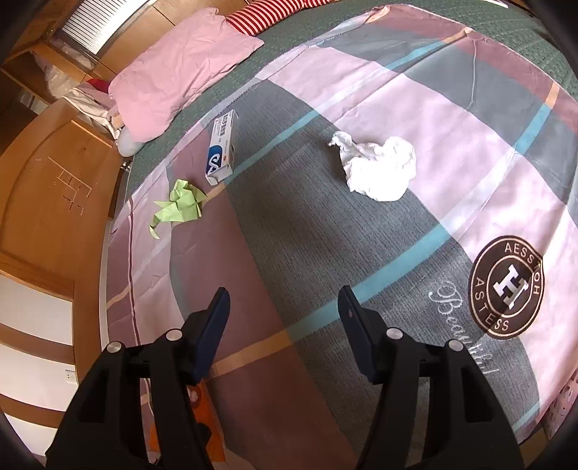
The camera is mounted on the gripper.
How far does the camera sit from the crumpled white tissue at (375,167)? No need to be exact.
around 6 inches
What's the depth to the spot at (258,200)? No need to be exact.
around 9 inches
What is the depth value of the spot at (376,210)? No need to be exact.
around 7 inches
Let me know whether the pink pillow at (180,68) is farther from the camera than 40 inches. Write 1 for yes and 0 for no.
0
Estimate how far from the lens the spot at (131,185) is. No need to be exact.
around 21 inches
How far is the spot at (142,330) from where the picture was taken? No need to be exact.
around 11 inches
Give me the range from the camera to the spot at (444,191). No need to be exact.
around 6 inches
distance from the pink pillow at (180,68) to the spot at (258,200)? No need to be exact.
around 22 inches
